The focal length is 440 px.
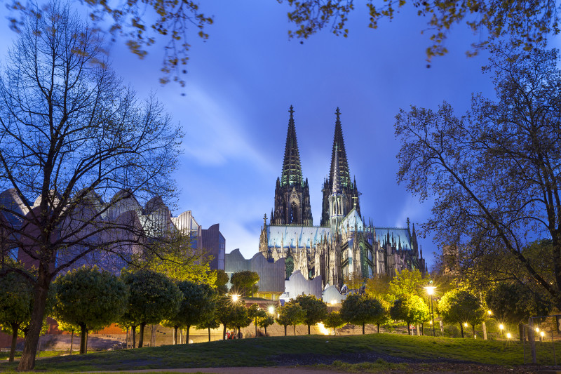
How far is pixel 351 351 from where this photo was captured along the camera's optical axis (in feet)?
90.2

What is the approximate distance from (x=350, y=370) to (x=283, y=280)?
60563mm

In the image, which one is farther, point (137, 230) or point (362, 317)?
point (362, 317)

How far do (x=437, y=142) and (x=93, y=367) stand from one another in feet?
52.3

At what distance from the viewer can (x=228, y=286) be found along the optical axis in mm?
76500

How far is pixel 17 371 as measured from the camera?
45.2 ft

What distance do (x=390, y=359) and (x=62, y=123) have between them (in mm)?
20854

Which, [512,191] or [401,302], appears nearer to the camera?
[512,191]

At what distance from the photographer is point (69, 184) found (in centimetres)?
1511

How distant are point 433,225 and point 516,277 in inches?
140

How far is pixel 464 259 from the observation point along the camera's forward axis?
1650cm

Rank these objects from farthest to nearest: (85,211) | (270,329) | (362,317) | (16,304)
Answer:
(270,329), (362,317), (16,304), (85,211)

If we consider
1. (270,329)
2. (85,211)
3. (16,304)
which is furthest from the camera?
(270,329)

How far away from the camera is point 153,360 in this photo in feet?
64.4

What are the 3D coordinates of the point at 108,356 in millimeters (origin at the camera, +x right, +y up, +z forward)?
(-7916, -7771, 20250)

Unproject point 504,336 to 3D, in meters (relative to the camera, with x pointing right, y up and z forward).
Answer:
(20.92, -13.95, 41.12)

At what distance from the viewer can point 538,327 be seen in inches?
872

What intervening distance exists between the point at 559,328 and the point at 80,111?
22582 mm

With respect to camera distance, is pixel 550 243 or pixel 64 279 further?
pixel 64 279

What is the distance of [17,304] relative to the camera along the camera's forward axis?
73.2 ft

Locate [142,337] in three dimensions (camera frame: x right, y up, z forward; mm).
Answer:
(-9135, -9944, 29047)

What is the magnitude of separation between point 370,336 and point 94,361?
938 inches

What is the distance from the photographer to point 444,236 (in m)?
16.5
